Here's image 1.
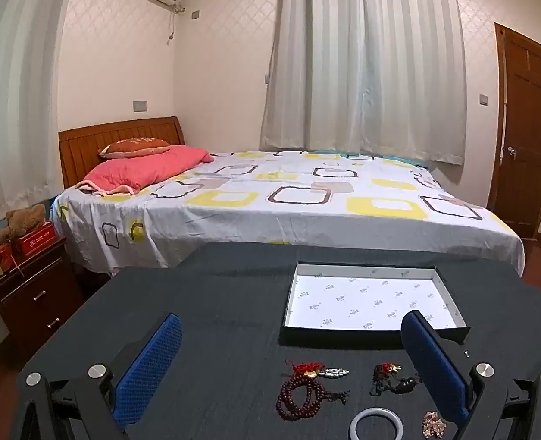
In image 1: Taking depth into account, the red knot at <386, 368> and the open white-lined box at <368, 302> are 171 millimeters apart.
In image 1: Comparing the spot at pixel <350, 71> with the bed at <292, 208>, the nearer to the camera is the bed at <292, 208>.
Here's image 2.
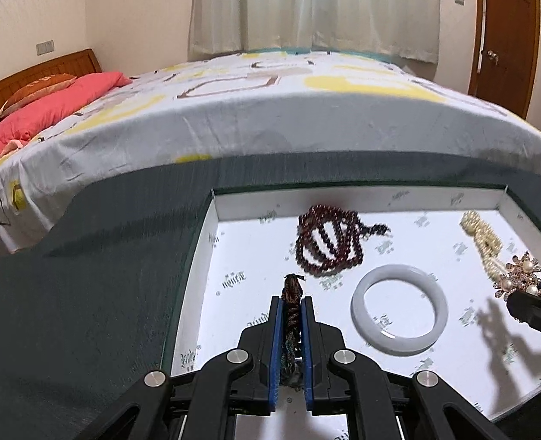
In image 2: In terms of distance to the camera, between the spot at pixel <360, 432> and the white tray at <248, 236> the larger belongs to the white tray at <248, 236>.
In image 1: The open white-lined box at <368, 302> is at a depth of 477 millimeters.
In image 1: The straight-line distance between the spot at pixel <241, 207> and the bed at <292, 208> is 164 millimeters.
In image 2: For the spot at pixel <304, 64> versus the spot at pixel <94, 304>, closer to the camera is the spot at pixel <94, 304>.
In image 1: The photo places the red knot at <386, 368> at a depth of 317 millimeters.
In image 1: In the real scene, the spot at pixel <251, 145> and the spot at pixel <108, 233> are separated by 1519 millimeters, point to point.
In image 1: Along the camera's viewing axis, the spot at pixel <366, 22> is 1551 millimeters out.
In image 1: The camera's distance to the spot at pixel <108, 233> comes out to 965 millimeters.
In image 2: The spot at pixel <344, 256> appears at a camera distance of 197 millimeters.
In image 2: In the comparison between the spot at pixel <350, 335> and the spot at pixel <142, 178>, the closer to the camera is the spot at pixel <350, 335>.
